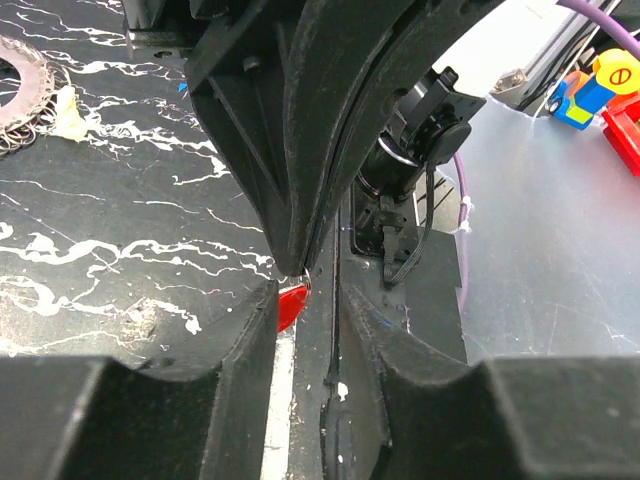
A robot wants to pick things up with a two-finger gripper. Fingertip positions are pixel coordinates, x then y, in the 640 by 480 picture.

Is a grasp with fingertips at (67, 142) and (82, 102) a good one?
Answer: Yes

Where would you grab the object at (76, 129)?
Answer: [[36, 130], [103, 113]]

